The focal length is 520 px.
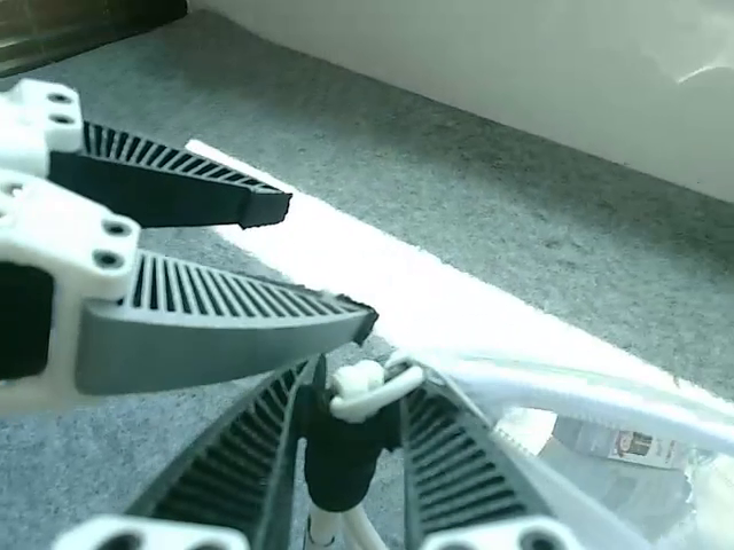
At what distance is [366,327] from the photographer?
136mm

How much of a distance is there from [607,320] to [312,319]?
27.2 centimetres

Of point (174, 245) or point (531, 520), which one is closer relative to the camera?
point (531, 520)

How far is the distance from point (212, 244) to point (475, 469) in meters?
0.326

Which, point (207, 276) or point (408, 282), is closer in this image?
point (207, 276)

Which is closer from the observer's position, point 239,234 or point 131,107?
point 239,234

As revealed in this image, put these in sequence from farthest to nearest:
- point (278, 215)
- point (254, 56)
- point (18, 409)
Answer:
point (254, 56) > point (278, 215) > point (18, 409)

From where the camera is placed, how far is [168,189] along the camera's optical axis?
0.473 ft

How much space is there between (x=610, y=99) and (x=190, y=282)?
0.429 m

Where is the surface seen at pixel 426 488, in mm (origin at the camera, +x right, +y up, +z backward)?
(8, -37, -89)

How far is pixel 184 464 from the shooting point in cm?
8.6

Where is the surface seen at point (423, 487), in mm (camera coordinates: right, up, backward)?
(7, -37, -90)

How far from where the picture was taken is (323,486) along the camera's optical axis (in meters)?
0.124

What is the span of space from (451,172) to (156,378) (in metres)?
0.379

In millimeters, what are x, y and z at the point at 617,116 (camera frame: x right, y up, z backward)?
(202, 136, -443)

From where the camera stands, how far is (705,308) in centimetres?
34.6

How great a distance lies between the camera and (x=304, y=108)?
20.73 inches

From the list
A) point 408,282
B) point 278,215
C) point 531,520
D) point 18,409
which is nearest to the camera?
point 531,520

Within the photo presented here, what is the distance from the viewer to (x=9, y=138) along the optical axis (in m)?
0.114

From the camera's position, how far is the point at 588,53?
42.8 centimetres

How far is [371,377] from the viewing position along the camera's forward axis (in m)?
0.119

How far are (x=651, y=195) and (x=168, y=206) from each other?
0.408 metres
